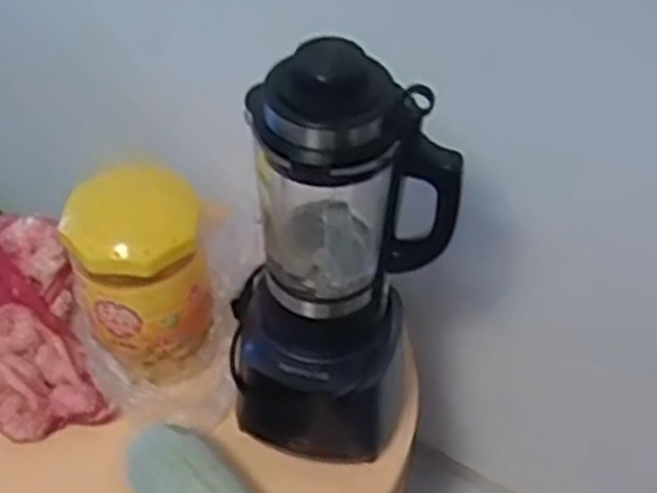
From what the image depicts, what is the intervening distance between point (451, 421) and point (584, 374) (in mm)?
251

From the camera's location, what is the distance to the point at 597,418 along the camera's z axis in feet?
4.312

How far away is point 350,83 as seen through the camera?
66.8cm

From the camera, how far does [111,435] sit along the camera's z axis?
1.005 metres

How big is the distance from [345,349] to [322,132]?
277 mm

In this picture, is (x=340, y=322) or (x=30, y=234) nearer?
(x=340, y=322)

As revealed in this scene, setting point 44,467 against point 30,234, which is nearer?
point 44,467

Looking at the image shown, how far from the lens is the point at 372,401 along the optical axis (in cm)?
94.4

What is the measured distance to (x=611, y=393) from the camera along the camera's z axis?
4.180ft

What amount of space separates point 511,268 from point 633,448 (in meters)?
0.383

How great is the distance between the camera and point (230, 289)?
1.029 meters

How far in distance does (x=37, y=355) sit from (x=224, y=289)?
230 millimetres

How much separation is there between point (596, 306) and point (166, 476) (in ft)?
2.037

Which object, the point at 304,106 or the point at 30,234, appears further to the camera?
the point at 30,234

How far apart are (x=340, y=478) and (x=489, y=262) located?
370 mm

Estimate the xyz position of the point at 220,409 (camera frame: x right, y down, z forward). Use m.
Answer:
(-0.126, 0.190, 1.009)

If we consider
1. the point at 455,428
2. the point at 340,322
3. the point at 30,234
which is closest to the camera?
the point at 340,322

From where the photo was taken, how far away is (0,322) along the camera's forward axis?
1.023m

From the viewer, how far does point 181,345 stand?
1014 mm

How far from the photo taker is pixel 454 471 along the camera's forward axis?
1.474 metres

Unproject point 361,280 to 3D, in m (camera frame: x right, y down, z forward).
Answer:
(0.032, 0.033, 0.835)

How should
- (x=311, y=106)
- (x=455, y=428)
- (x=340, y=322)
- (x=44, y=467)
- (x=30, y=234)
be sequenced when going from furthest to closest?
1. (x=455, y=428)
2. (x=30, y=234)
3. (x=44, y=467)
4. (x=340, y=322)
5. (x=311, y=106)

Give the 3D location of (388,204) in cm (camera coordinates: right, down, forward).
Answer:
(5.4, -3.8, 76.8)
